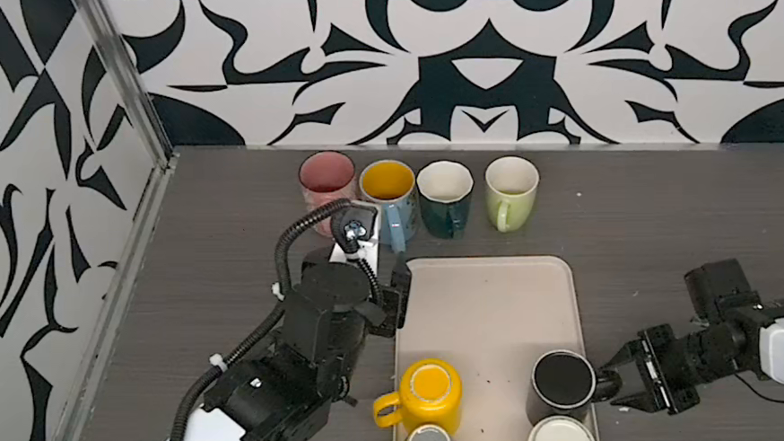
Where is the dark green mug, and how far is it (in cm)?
(445, 209), 102.8 cm
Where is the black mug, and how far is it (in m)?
(566, 381), 0.848 m
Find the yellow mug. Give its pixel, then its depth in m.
(430, 392), 0.837 m
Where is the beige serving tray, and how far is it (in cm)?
(488, 319), 101.3 cm
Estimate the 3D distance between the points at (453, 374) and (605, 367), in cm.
19.3
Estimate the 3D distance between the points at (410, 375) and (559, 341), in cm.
25.0
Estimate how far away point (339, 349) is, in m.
0.584
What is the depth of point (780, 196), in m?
1.202
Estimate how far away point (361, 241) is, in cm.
64.4
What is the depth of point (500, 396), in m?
0.931
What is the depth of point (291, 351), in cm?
57.3
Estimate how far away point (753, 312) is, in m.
0.677
